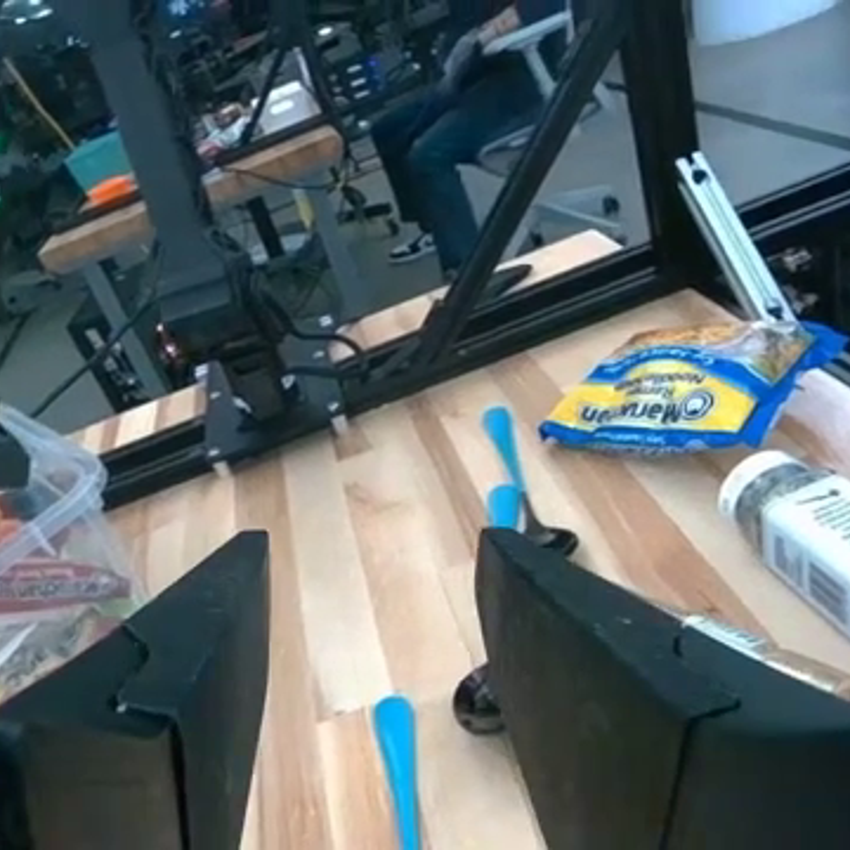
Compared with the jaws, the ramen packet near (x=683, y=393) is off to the right.
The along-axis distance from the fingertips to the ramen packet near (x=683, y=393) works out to 33.6 cm.
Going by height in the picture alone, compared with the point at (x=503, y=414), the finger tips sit lower.
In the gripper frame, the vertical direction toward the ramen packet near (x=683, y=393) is down.
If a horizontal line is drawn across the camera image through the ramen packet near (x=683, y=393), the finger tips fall below it.
